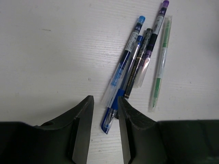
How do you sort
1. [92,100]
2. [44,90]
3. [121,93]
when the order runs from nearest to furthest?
1. [92,100]
2. [44,90]
3. [121,93]

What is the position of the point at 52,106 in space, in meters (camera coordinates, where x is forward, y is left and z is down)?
(0.171, 0.075, 0.029)

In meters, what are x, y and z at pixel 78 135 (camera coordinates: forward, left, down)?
(0.081, 0.019, 0.032)

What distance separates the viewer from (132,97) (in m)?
0.200

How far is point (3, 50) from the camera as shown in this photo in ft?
0.509

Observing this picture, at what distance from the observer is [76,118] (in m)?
0.084

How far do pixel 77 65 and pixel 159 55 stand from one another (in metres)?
0.127

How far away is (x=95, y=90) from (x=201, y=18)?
0.224 m

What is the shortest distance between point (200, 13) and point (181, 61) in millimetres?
92

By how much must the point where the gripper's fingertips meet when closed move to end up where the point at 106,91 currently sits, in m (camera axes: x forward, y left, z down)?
(0.040, 0.000, -0.006)

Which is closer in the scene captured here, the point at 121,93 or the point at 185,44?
the point at 121,93

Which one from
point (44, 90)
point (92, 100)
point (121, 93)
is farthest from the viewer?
point (121, 93)

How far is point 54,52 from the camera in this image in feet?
0.557

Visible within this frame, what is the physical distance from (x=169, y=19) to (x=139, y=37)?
0.064 metres

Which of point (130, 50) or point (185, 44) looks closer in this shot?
point (130, 50)

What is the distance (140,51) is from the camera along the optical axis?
0.195m

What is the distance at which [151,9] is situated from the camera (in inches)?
8.05

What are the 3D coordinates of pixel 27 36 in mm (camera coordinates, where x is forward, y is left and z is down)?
(161, 101, -58)

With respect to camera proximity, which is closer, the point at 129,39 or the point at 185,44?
the point at 129,39

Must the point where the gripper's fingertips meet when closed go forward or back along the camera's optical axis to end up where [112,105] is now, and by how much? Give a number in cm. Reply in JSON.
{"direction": "forward", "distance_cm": 3.7}

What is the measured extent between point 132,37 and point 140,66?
0.140ft

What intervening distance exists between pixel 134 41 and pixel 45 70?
0.127 metres

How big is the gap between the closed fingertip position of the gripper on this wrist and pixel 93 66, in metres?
0.056

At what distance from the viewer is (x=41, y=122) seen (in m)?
0.168

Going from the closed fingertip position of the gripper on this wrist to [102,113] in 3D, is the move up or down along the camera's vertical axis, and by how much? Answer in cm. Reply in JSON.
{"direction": "down", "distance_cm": 2.6}

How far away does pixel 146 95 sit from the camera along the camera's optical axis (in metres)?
0.206

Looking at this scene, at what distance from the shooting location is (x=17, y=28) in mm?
158
